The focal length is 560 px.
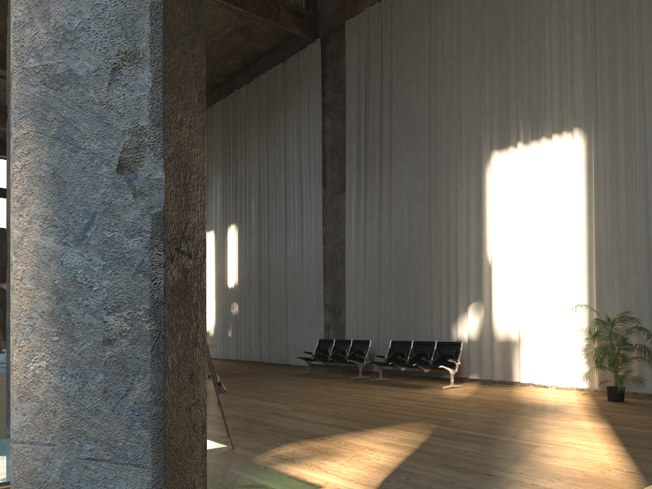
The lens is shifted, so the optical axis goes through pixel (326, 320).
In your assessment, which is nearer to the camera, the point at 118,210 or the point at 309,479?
the point at 118,210

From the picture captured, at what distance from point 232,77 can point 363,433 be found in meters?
15.9

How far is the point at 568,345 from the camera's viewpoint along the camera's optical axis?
949 cm

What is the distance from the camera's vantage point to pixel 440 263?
456 inches

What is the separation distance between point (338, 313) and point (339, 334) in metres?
0.54

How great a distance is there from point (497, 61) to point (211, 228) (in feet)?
36.8

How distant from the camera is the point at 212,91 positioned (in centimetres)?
1940

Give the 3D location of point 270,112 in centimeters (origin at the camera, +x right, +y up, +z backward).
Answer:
(-163, 608, -1636)

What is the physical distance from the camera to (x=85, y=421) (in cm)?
112

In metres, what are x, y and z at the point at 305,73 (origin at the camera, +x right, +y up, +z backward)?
(-0.54, 6.66, -15.12)

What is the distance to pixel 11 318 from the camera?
3.75ft

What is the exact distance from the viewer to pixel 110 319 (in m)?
1.12

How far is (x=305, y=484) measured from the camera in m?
3.98

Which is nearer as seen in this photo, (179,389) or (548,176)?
(179,389)

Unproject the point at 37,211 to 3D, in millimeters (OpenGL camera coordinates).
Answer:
(-583, 221, -1132)

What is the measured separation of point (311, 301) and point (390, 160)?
13.9 feet

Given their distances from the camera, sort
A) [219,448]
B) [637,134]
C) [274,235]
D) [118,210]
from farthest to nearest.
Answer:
[274,235] → [637,134] → [219,448] → [118,210]

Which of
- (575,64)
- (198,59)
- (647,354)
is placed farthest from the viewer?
(575,64)

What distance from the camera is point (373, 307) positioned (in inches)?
517

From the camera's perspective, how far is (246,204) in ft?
57.1

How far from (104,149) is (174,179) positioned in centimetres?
15

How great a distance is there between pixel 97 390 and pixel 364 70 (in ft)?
44.8

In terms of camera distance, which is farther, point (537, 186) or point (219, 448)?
point (537, 186)
